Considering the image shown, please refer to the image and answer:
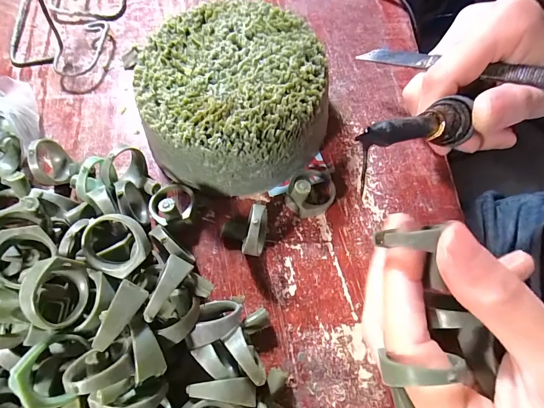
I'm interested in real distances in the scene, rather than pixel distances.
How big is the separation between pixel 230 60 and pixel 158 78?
0.038 metres

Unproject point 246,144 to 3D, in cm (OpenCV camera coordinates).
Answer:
(-1.3, -2.8, 15.4)

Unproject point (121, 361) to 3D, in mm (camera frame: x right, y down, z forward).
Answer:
(-56, 59, 116)

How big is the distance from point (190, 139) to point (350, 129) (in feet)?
0.340

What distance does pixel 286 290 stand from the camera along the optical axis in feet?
0.548

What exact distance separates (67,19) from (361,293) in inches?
10.99

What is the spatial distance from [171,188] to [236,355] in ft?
0.328

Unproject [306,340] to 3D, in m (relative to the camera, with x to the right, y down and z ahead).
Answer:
(0.017, 0.067, 0.158)

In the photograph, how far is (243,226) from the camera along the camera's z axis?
174 mm

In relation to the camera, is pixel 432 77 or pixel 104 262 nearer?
pixel 104 262

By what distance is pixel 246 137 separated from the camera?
153mm

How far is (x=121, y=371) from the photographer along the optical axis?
11.5 cm

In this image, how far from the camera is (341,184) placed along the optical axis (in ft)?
0.627

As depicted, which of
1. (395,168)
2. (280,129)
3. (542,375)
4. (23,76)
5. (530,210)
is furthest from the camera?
(530,210)

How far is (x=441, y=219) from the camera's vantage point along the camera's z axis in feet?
0.600

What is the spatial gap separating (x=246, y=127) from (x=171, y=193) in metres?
0.065

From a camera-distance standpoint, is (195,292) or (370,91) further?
(370,91)

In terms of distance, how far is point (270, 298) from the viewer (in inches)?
6.51

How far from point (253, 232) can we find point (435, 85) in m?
0.116

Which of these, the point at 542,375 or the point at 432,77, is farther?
the point at 432,77

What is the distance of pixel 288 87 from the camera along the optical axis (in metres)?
0.160

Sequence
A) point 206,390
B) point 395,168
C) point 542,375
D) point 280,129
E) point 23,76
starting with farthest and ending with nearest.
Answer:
point 23,76, point 395,168, point 280,129, point 206,390, point 542,375

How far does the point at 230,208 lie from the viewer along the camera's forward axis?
0.184 meters
